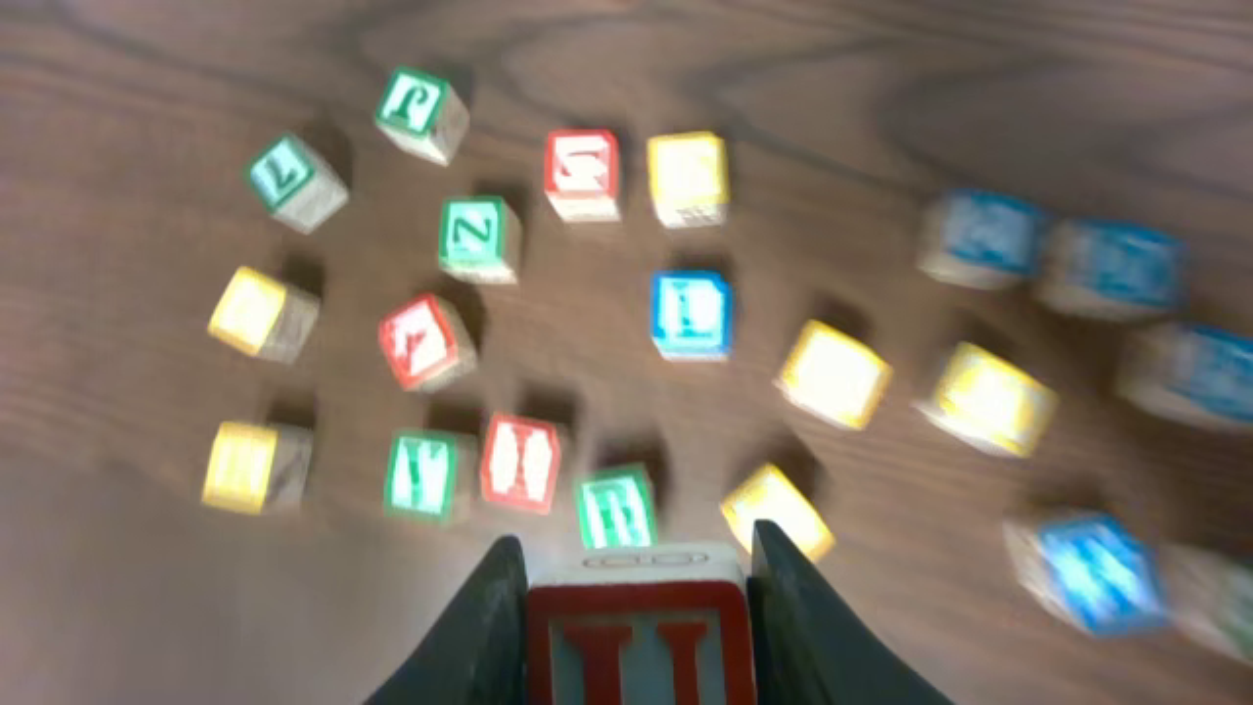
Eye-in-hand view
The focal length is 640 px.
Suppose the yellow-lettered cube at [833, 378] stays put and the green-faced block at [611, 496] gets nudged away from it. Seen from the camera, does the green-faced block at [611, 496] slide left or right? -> left
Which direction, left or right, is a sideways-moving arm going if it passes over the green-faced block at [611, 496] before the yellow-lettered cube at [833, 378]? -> right
